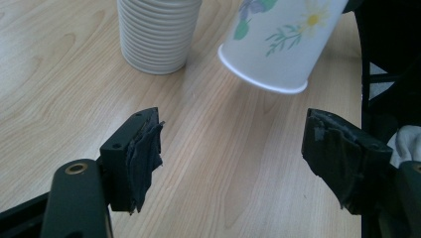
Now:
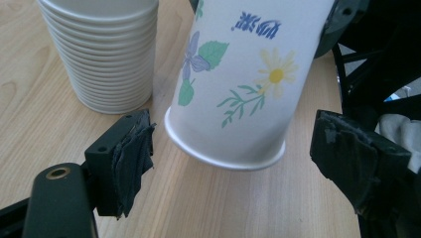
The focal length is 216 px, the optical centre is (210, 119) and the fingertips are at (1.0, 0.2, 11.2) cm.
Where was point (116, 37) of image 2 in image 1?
out of view
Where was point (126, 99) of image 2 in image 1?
[166, 60]
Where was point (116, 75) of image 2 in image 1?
[162, 34]
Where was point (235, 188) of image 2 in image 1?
[248, 156]
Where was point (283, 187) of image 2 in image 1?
[292, 165]
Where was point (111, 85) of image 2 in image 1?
[155, 43]
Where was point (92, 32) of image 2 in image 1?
out of view
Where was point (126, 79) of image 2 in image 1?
[170, 40]
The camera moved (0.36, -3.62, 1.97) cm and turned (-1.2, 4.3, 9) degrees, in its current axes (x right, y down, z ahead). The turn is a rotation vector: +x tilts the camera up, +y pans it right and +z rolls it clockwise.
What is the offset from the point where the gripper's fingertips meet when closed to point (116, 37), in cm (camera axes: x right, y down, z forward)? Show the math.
Match in image 1: out of view, so can't triangulate
Estimated depth ≈ 13.1 cm
Right of the camera = (x − centre x) × depth / focal length = (116 − 210) × 13.1 / 216 = -5.7 cm
Down from the camera = (y − centre y) × depth / focal length = (37 − 119) × 13.1 / 216 = -5.0 cm
Offset = (right, down, depth) − fingertips = (-5.7, -5.0, 13.1) − (1.0, 0.2, 11.2) = (-6.7, -5.2, 1.9) cm
Would the fingertips close on that exact spot? no
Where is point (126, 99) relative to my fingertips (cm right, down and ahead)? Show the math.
Match in image 1: (166, 60)
Lens distortion: small
With the camera's turn undone = (166, 60) rotated by (1.2, -4.3, -9) degrees = (139, 63)
Parallax in y = 63 − 99 = -36 px
Pixels from centre = 63 − 119 = -56 px
Depth = (focal length × move down − pixels from centre × move ahead) / parallax = (216 × (-3.62) − (-56) × 1.97) / (-36) = (-781.92 − (-110.32)) / (-36) = -671.6 / (-36) = 18.7 cm
Right of the camera = (x − centre x) × depth / focal length = (126 − 210) × 18.7 / 216 = -7.3 cm
Down from the camera = (y − centre y) × depth / focal length = (99 − 119) × 18.7 / 216 = -1.7 cm
Offset = (right, down, depth) − fingertips = (-7.3, -1.7, 18.7) − (1.0, 0.2, 11.2) = (-8.3, -1.9, 7.5) cm
Would the fingertips close on that exact spot? no
